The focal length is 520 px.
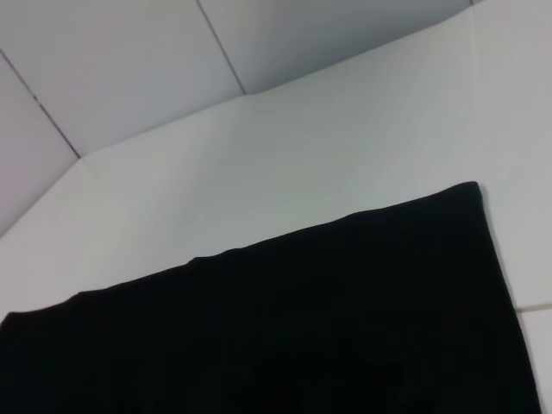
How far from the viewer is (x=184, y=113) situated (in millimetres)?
989

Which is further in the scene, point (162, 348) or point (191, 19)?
point (191, 19)

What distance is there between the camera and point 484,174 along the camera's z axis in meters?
0.431

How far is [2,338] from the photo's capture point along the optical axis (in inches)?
23.23

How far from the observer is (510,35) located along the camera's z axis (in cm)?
63.3

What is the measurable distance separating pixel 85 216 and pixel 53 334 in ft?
1.016

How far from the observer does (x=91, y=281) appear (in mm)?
616

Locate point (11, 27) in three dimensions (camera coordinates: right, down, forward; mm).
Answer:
(-482, -323, 941)

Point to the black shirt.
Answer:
(302, 319)

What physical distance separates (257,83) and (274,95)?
0.192 ft

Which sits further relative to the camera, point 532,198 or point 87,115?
point 87,115

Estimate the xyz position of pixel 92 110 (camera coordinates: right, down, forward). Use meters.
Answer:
(-0.366, -0.188, 1.021)

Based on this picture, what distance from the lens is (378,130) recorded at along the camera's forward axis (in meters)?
0.589

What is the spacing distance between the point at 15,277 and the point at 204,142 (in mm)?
339

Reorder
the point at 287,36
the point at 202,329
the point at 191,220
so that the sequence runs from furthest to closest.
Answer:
the point at 287,36
the point at 191,220
the point at 202,329

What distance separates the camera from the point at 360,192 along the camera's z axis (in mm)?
498

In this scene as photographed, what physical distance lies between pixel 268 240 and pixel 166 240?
6.83 inches

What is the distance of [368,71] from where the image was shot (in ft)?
2.496
